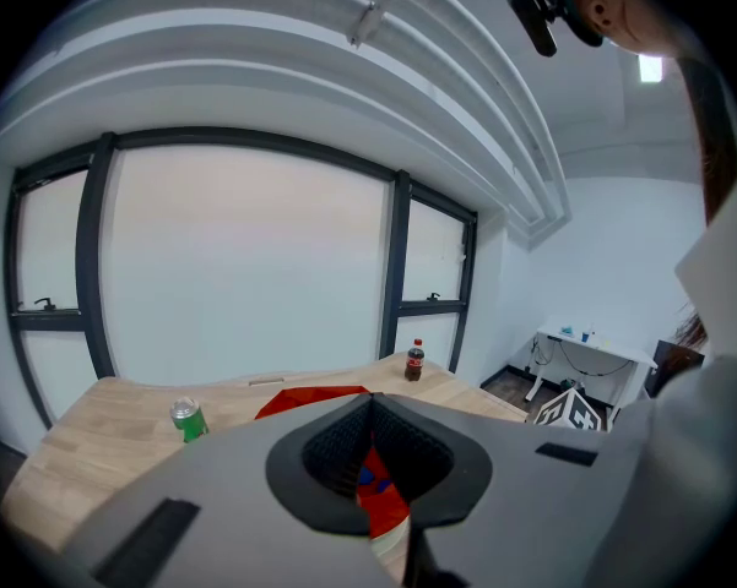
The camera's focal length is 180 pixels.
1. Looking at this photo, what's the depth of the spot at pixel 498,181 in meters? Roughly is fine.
1.2m.
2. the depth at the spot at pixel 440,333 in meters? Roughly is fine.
1.6m.
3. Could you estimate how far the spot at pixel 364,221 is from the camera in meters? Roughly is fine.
1.1m.
